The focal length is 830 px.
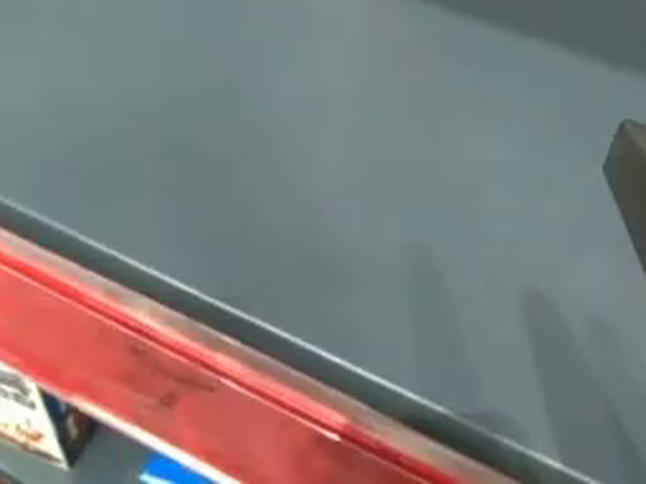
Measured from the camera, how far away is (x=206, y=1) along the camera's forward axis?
0.273 metres

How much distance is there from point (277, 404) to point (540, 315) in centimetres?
7.2

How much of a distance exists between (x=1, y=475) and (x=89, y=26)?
374mm

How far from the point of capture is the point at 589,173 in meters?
0.249

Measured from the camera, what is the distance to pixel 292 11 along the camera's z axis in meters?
0.275

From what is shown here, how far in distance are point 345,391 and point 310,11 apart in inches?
5.24

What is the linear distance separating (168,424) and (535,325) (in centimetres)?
9.6

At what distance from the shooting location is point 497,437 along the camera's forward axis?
0.657 ft

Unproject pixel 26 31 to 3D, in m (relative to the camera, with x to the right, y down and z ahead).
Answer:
(-0.096, -0.068, 0.257)

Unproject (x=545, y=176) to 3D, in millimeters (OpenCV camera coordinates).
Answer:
(64, -20, 247)

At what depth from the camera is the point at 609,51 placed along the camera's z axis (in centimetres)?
27.9

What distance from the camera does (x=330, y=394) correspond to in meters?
0.202

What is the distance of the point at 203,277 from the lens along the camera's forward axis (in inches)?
8.42

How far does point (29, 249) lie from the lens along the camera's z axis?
208 mm

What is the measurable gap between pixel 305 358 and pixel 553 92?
123 mm

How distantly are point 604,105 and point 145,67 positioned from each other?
0.143 meters

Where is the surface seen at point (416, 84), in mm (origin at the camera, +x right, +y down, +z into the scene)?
(29, -50, 262)

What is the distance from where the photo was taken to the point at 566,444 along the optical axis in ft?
0.663
